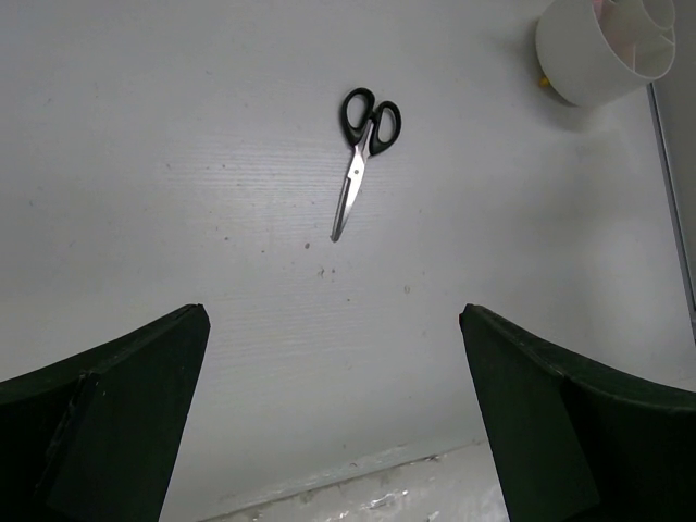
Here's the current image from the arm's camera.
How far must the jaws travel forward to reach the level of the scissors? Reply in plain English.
The forward offset of the scissors from the gripper's fingertips along the approach axis is 277 millimeters.
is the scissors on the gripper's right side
yes
